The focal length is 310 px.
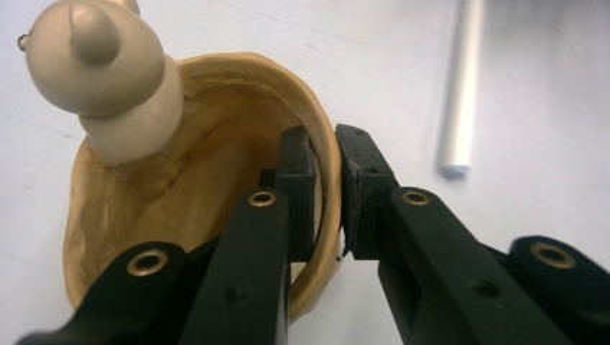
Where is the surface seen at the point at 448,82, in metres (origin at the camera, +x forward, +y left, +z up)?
(0.196, -0.090, 0.057)

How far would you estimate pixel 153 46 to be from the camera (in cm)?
6.3

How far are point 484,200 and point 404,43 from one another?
112 mm

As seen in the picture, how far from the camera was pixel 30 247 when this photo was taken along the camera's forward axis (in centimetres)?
14.0

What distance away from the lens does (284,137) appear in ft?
0.301

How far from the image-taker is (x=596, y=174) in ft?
0.585

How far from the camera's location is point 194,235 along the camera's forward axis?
4.92 inches

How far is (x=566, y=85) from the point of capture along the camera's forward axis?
203 mm

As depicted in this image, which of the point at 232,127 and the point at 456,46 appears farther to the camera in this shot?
the point at 456,46

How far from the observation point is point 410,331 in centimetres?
6.4

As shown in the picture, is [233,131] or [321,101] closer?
[233,131]

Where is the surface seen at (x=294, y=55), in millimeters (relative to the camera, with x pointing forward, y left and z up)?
(195, 7, 74)

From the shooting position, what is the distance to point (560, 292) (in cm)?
5.1

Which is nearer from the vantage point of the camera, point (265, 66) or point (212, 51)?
point (265, 66)

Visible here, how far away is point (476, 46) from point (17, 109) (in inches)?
10.58

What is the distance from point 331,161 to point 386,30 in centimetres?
16.5

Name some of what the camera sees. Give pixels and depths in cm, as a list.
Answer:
- tan cup (216, 178): 12.4 cm

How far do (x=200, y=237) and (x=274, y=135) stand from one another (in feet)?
0.173
